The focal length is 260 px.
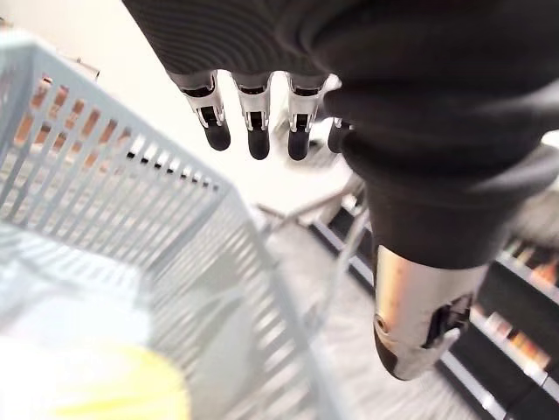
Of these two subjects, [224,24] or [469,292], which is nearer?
[224,24]

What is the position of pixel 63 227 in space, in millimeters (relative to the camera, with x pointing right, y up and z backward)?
(-260, -11, -309)

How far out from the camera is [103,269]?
0.33 meters

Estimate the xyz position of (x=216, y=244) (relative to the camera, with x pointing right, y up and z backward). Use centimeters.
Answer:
(-8.7, -3.3, -32.7)

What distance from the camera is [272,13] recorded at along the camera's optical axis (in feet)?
0.21

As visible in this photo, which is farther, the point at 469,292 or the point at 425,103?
the point at 469,292

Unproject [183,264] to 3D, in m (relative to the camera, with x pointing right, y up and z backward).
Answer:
(-0.135, -0.061, -0.348)

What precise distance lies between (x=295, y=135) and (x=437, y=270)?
0.472ft

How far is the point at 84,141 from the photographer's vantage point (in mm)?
274

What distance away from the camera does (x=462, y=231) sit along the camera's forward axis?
7.7 centimetres

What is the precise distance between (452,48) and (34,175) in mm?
367

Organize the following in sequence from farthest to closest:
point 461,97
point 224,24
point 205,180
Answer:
point 205,180 → point 224,24 → point 461,97

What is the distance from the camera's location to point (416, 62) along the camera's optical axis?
0.05 meters

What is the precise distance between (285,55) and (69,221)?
347 millimetres

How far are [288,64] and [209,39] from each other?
2.5 centimetres

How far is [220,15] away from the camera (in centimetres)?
7.3

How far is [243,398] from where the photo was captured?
20.3 centimetres

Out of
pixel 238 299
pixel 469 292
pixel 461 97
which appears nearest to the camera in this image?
pixel 461 97

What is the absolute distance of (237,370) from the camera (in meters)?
0.22

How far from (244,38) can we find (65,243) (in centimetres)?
36.1

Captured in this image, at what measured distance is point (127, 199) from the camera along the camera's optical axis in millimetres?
320

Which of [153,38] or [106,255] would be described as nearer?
[153,38]

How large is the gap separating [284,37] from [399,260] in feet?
0.25
